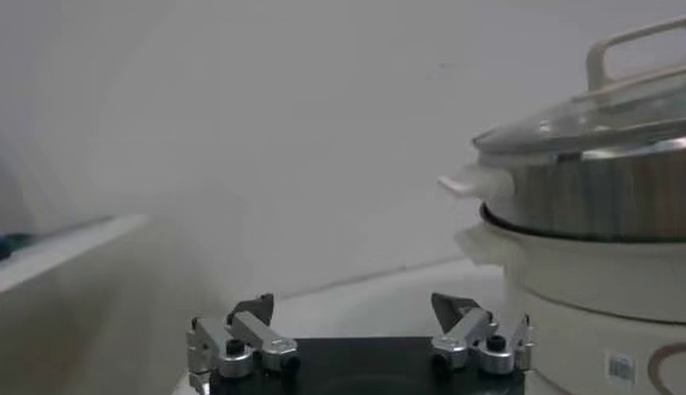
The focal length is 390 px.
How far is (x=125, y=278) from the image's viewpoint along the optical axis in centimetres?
68.6

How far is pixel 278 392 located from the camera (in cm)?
13.6

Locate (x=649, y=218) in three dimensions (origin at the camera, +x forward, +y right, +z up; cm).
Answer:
(24.0, 18.5, -1.3)

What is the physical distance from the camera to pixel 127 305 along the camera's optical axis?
0.693 meters

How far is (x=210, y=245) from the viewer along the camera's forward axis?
68.0 centimetres

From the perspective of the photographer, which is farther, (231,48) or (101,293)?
(101,293)

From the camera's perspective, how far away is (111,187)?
0.662 meters

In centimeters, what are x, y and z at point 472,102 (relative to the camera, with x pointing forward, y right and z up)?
(64.9, 21.0, 15.4)

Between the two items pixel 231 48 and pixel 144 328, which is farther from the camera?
pixel 144 328

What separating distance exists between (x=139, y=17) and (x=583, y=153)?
0.655 m

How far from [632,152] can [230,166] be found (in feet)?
1.830

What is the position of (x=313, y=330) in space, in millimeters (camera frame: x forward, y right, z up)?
(542, -42, -186)

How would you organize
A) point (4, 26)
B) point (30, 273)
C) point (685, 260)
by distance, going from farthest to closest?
point (4, 26), point (30, 273), point (685, 260)

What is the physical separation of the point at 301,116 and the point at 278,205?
0.153m

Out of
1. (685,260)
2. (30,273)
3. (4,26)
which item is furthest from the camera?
(4,26)

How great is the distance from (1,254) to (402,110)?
21.81 inches

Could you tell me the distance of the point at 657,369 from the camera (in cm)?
25.7

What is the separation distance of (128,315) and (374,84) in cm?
59.5

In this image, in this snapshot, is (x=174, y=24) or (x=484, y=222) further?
(x=174, y=24)

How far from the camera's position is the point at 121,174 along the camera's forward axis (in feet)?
2.163

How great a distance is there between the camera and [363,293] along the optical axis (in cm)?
62.7

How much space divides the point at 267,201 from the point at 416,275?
0.279m

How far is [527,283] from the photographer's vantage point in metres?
0.331
